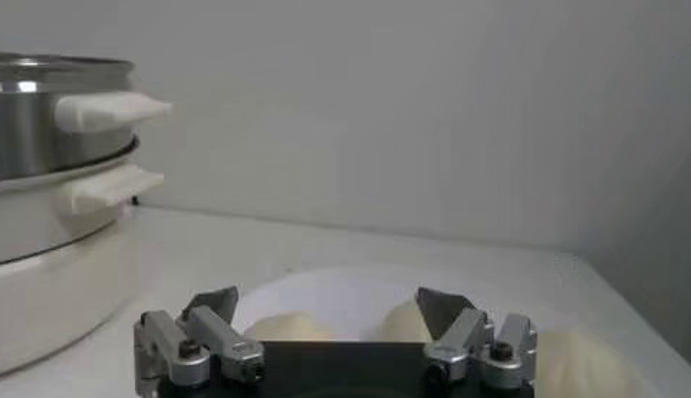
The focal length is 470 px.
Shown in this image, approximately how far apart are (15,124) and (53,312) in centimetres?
13.0

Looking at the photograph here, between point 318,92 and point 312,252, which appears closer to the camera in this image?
point 312,252

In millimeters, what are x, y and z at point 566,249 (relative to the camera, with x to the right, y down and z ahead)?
(284, 64, 634)

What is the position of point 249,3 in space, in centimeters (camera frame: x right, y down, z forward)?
(-12.6, -25.5, 59.9)

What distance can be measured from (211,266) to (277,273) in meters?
0.07

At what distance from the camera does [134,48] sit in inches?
25.14

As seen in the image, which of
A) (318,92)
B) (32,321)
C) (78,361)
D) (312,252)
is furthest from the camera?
(318,92)

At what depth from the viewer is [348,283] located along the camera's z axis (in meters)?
0.48

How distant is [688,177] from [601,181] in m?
0.09

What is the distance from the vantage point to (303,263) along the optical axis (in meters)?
0.53

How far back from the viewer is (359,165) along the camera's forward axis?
0.64 meters

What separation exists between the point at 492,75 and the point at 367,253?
26.2 cm

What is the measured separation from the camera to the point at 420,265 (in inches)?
22.29

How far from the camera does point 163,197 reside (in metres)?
0.64

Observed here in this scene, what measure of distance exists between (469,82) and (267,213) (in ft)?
1.05

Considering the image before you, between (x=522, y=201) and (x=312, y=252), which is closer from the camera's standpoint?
(x=312, y=252)

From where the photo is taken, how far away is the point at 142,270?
17.92 inches

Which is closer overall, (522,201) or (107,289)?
(107,289)

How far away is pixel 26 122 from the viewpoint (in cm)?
25.8

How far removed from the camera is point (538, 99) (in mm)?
579

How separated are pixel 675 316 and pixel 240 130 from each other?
621 millimetres

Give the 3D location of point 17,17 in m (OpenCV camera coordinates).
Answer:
(-0.487, -0.269, 0.648)

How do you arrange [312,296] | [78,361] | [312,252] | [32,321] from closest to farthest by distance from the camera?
[32,321]
[78,361]
[312,296]
[312,252]
